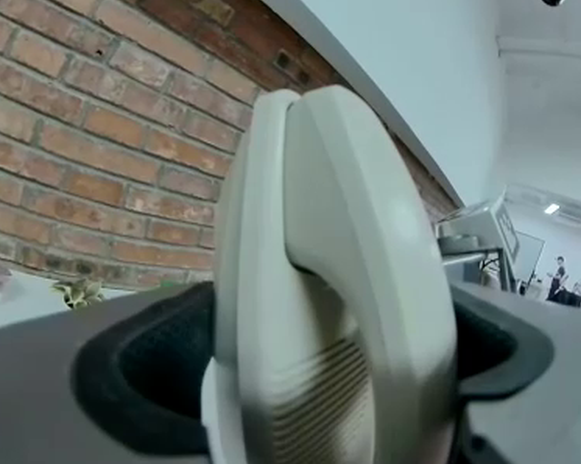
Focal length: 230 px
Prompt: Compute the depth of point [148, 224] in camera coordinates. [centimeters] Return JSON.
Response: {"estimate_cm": 46.4}

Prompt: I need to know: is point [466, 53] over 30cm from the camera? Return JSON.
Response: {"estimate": true}

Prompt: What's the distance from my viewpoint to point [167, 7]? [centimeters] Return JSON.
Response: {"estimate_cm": 28.0}

